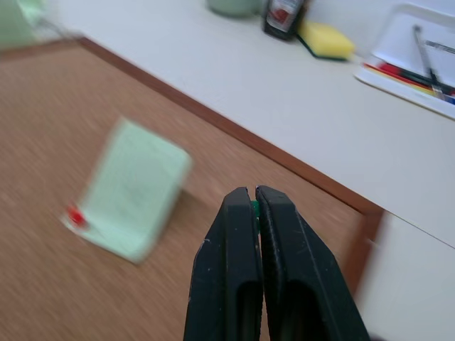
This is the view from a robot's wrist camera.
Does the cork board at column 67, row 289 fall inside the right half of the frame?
No.

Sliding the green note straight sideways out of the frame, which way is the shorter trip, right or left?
Left.

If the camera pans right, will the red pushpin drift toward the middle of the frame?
No.

